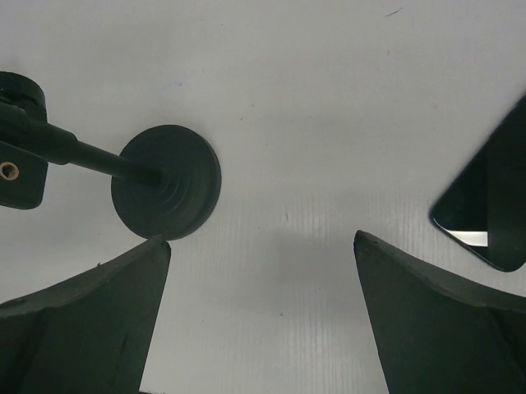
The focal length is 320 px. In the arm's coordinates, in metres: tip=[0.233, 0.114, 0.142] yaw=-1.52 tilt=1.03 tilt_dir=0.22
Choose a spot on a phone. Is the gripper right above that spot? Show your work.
Phone: at (481, 211)
Where the gripper would land: (302, 239)
Error right in the picture ~ 0.134 m
Error up in the picture ~ 0.020 m
Picture right, in the arm's axes = (cos(yaw), sin(yaw)) = (cos(-1.52), sin(-1.52)) = (0.051, -0.999)
Picture up, in the arm's axes = (-sin(yaw), cos(yaw)) = (0.999, 0.051)
Move = error right * picture right + error up * picture up = 0.134 * (0.051, -0.999) + 0.020 * (0.999, 0.051) = (0.027, -0.133) m
New position = tip + move = (0.233, 0.114) + (0.027, -0.133) = (0.260, -0.019) m
Distance to move = sqrt(0.027**2 + (-0.133)**2) = 0.136 m
Lined up (within 0.02 m)? 0.136 >= 0.02, so no
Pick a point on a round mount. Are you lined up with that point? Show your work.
Round mount: at (170, 209)
Where the gripper would land: (302, 239)
Error right in the picture ~ -0.119 m
Error up in the picture ~ 0.027 m
Picture right, in the arm's axes = (cos(yaw), sin(yaw)) = (cos(-1.52), sin(-1.52)) = (0.051, -0.999)
Picture up, in the arm's axes = (-sin(yaw), cos(yaw)) = (0.999, 0.051)
Move = error right * picture right + error up * picture up = -0.119 * (0.051, -0.999) + 0.027 * (0.999, 0.051) = (0.021, 0.120) m
New position = tip + move = (0.233, 0.114) + (0.021, 0.120) = (0.254, 0.234) m
Distance to move = sqrt(0.021**2 + 0.120**2) = 0.122 m
Lined up (within 0.02 m)? 0.122 >= 0.02, so no
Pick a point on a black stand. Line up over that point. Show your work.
Black stand: at (165, 172)
Where the gripper would land: (302, 239)
Error right in the picture ~ -0.124 m
Error up in the picture ~ 0.061 m
Picture right, in the arm's axes = (cos(yaw), sin(yaw)) = (cos(-1.52), sin(-1.52)) = (0.051, -0.999)
Picture up, in the arm's axes = (-sin(yaw), cos(yaw)) = (0.999, 0.051)
Move = error right * picture right + error up * picture up = -0.124 * (0.051, -0.999) + 0.061 * (0.999, 0.051) = (0.055, 0.127) m
New position = tip + move = (0.233, 0.114) + (0.055, 0.127) = (0.288, 0.241) m
Distance to move = sqrt(0.055**2 + 0.127**2) = 0.138 m
Already lined up (within 0.02 m)? 0.138 >= 0.02, so no
